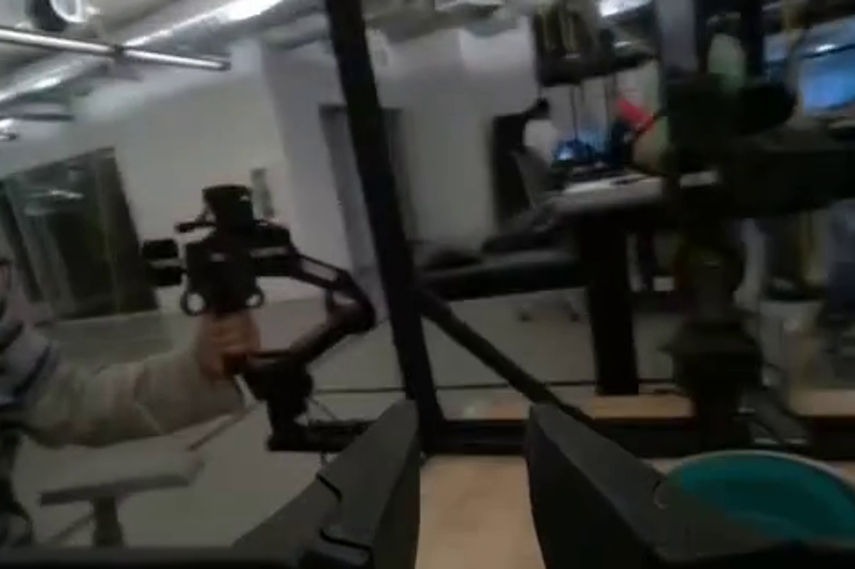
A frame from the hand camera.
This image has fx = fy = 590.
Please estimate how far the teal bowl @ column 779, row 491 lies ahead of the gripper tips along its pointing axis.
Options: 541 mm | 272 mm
272 mm
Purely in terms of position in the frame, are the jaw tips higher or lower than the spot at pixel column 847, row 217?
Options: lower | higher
lower
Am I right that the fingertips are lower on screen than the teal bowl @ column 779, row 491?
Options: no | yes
no
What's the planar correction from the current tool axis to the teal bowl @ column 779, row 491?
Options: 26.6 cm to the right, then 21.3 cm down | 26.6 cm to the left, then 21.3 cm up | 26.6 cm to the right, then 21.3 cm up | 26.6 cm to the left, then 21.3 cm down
26.6 cm to the right, then 21.3 cm down
